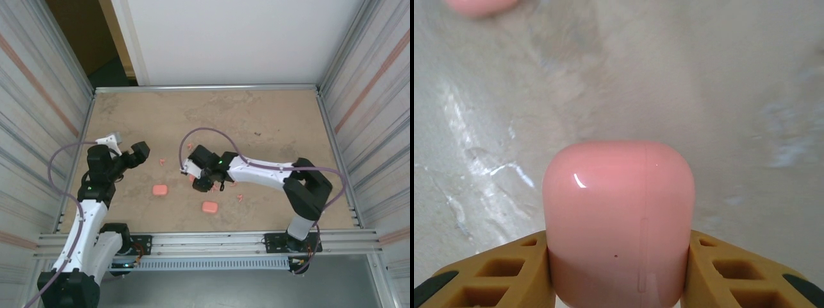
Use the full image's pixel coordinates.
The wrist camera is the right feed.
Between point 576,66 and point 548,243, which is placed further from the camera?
point 576,66

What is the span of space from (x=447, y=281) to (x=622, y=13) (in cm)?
15.5

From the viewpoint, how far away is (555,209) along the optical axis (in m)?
0.068

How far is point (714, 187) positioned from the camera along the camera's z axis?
0.161 metres

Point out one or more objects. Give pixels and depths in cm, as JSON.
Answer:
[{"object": "pink case", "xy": [619, 212], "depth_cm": 6.6}]

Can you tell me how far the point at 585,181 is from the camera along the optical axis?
0.217ft

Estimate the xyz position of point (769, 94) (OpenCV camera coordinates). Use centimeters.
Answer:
(9.9, -3.8, 16.3)

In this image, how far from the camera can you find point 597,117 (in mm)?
153

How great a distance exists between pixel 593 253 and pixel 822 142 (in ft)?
0.583

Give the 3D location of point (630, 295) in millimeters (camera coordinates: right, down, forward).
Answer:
(4, 41, 71)

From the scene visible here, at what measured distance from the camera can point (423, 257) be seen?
146 millimetres

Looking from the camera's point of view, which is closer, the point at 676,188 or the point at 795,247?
the point at 676,188

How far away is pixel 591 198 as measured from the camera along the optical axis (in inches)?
2.59

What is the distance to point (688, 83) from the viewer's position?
15.8 centimetres

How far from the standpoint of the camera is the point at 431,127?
0.145 meters

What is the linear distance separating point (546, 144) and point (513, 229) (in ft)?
0.177

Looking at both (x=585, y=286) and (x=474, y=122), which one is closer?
(x=585, y=286)

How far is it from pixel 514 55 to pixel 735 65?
137 mm
